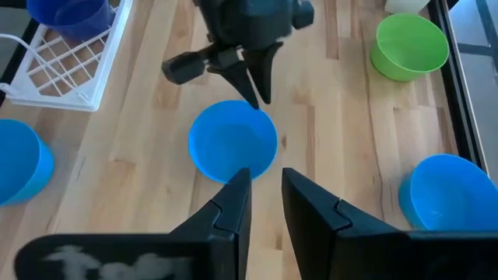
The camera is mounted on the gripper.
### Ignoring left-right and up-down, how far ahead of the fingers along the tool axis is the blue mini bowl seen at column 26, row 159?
Around 0.229 meters

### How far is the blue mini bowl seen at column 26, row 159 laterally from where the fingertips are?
0.325 meters to the left

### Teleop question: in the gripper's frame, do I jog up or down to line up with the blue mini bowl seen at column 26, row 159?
Down

